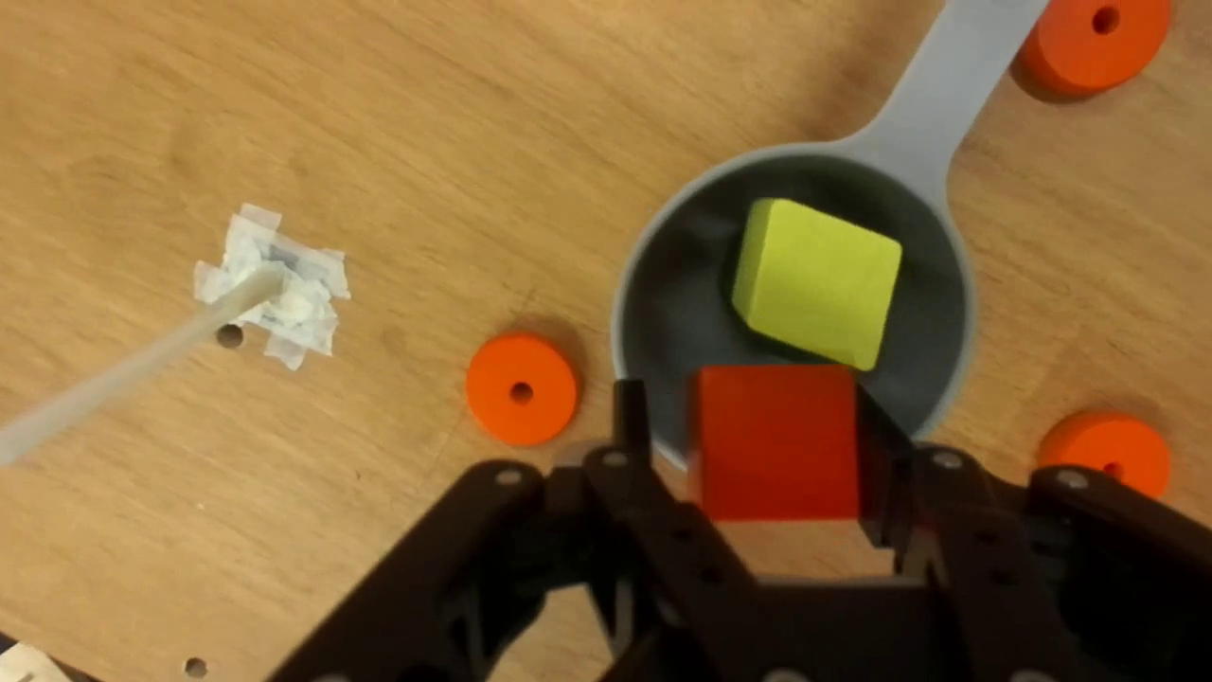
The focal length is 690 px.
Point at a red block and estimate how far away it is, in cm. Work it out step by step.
Pixel: (776, 445)
Edges: (695, 444), (858, 442)
Size in the image = √((858 − 695)² + (444 − 442)²) = 163 px
Real size ≈ 3.5 cm
Distance = focal length × real size ÷ size in the image = 690 × 3.5 ÷ 163 = 14.8 cm
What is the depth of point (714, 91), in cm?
20.8
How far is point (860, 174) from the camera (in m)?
0.159
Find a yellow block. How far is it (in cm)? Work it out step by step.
Pixel: (824, 285)
Edges: (792, 347), (836, 217)
Size in the image = √((836 − 792)² + (347 − 217)²) = 137 px
Real size ≈ 3.1 cm
Distance = focal length × real size ÷ size in the image = 690 × 3.1 ÷ 137 = 15.6 cm
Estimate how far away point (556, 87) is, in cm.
20.9
